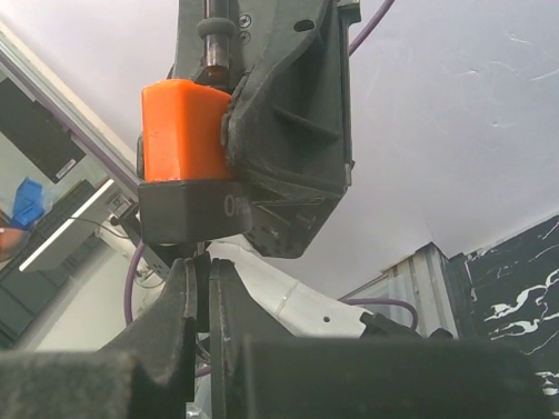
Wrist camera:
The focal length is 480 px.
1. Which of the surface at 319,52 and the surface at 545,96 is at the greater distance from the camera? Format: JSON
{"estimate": "surface at 545,96"}
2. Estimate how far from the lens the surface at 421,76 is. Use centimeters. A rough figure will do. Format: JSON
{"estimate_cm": 68}
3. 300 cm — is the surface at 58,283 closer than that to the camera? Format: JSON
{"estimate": true}
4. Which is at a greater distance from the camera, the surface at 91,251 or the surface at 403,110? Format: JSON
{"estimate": "surface at 91,251"}
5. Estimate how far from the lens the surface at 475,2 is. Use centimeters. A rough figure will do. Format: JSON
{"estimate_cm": 63}
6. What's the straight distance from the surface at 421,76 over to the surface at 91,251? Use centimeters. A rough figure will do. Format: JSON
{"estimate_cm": 241}
